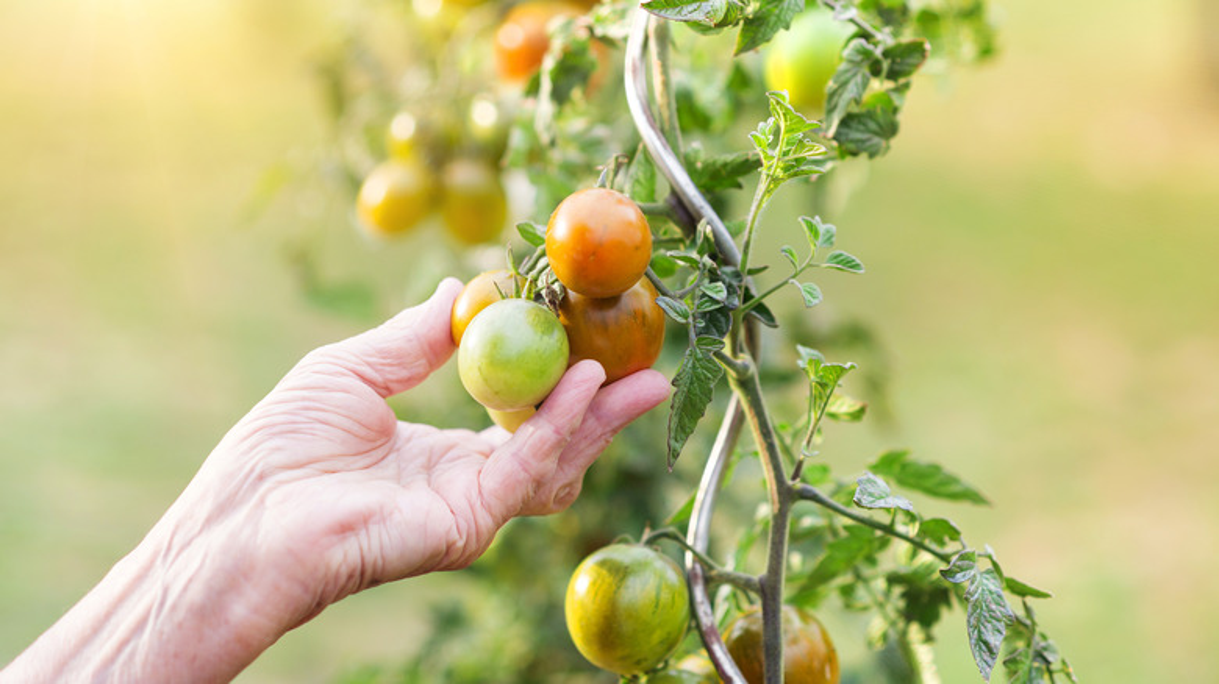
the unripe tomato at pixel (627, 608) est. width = 5 centimetres
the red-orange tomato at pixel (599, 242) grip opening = 4 centimetres
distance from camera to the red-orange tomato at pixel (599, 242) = 48 centimetres
